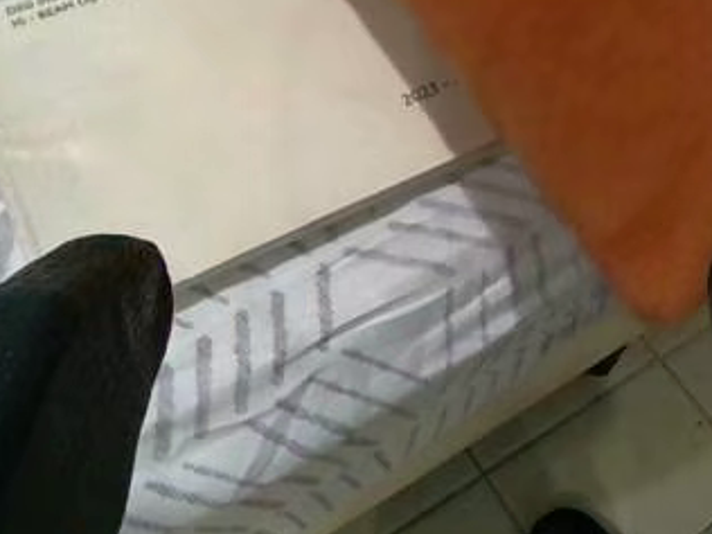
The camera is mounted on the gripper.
Tell me the distance between the camera and the booklet @ (161, 19). I need it in inches.
Answer:
The booklet @ (161, 19) sits 13.7 in from the camera.
Range to pixel (66, 19)? I need it in inches.
Answer:
Measured from the camera, pixel (66, 19) is 13.7 in away.
Work out whether pixel (118, 296) or pixel (39, 217) is the more distant one.
Answer:
Comparing pixel (118, 296) with pixel (39, 217), the object at greater depth is pixel (39, 217).
Judge whether pixel (422, 264) lies more than 8 in away from the camera.
Answer:
Yes.
Could you estimate how far pixel (125, 221) is from the camera? I need it in inches.
Answer:
The camera's distance to pixel (125, 221) comes out to 12.4 in.
How far is pixel (138, 28) from where the picture was taken? I need it in inches.
Answer:
Along the camera's viewing axis, pixel (138, 28) is 13.6 in out.
Determine whether pixel (179, 388) is positioned at a distance of less than 23 in from the camera.
Answer:
Yes.
